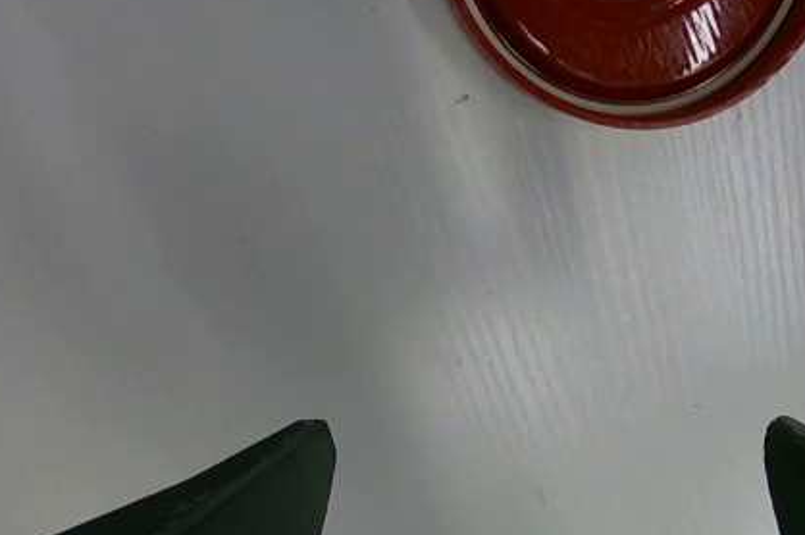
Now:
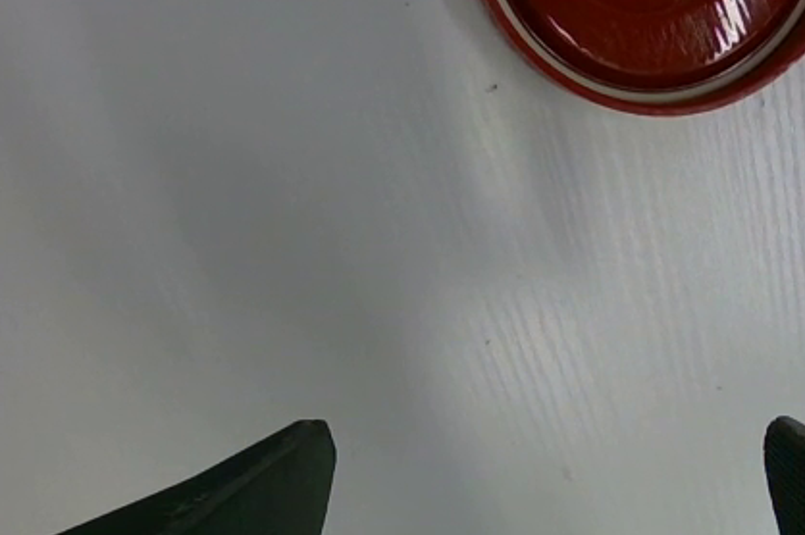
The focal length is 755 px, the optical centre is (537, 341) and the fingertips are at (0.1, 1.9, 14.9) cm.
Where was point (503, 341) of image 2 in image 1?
[475, 359]
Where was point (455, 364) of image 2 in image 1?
[425, 383]
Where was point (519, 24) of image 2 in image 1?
[490, 32]
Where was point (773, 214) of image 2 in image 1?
[750, 229]
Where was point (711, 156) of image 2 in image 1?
[688, 170]
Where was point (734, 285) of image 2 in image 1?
[711, 302]
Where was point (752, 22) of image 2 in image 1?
[729, 34]
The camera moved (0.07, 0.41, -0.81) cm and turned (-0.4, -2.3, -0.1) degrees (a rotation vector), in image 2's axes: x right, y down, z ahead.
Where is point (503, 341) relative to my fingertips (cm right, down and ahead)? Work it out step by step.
Match in image 1: (475, 359)
Lens distortion: small
Without the rotation = (475, 359) rotated by (0.4, 2.3, 0.1) degrees = (505, 354)
Parallax in y = 354 − 341 = 13 px
Pixels from centre = 354 − 341 = 13 px
Depth = (focal length × move down − pixels from centre × move ahead) / parallax = (755 × 0.41 − 13 × (-0.81)) / 13 = (309.55 − (-10.53)) / 13 = 320.08 / 13 = 24.6 cm
Right of the camera = (x − centre x) × depth / focal length = (503 − 537) × 24.6 / 755 = -1.1 cm
Down from the camera = (y − centre y) × depth / focal length = (341 − 341) × 24.6 / 755 = 0.0 cm
From the fingertips = (right, down, depth) − fingertips = (-1.1, 0.0, 24.6) − (0.1, 1.9, 14.9) = (-1.2, -1.9, 9.7) cm
Would the fingertips close on that exact spot? no
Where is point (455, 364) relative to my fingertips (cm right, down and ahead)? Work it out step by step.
Match in image 1: (425, 383)
Lens distortion: small
Without the rotation = (425, 383) rotated by (0.4, 2.3, 0.1) degrees = (456, 377)
Parallax in y = 377 − 364 = 13 px
Pixels from centre = 377 − 341 = 36 px
Depth = (focal length × move down − pixels from centre × move ahead) / parallax = (755 × 0.41 − 36 × (-0.81)) / 13 = (309.55 − (-29.16)) / 13 = 338.71 / 13 = 26.1 cm
Right of the camera = (x − centre x) × depth / focal length = (455 − 537) × 26.1 / 755 = -2.8 cm
Down from the camera = (y − centre y) × depth / focal length = (364 − 341) × 26.1 / 755 = 0.8 cm
From the fingertips = (right, down, depth) − fingertips = (-2.8, 0.8, 26.1) − (0.1, 1.9, 14.9) = (-2.9, -1.1, 11.2) cm
Would the fingertips close on that exact spot? no
